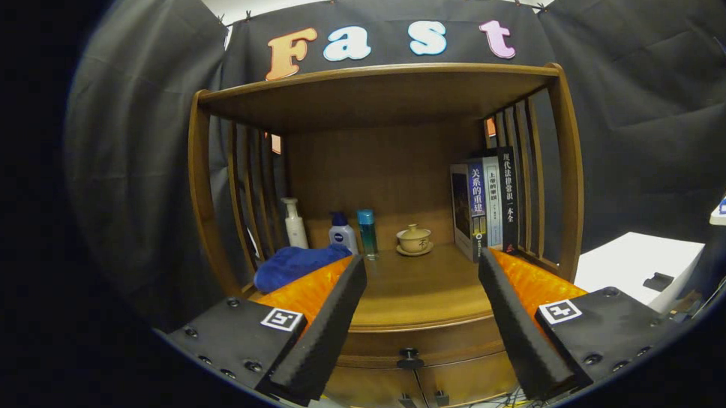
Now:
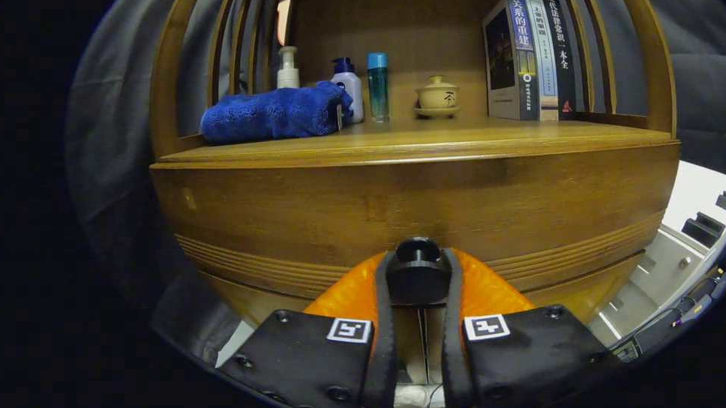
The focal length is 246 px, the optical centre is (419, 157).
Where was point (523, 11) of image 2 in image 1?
[480, 180]
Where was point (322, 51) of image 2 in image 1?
[315, 188]
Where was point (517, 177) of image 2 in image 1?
[452, 334]
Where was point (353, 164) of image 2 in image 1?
[374, 335]
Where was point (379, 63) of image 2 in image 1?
[368, 221]
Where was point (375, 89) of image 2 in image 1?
[366, 237]
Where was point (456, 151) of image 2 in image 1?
[421, 329]
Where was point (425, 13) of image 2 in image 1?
[400, 158]
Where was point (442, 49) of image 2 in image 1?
[415, 191]
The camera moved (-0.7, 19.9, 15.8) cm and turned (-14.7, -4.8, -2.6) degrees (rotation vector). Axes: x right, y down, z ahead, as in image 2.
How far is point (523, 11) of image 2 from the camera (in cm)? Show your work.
Match in image 1: (480, 180)
Lens distortion: too large to triangulate
Depth ≈ 29.2 cm
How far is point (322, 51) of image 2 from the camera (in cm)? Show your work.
Match in image 1: (315, 188)
Lens distortion: too large to triangulate
Depth ≈ 45.1 cm
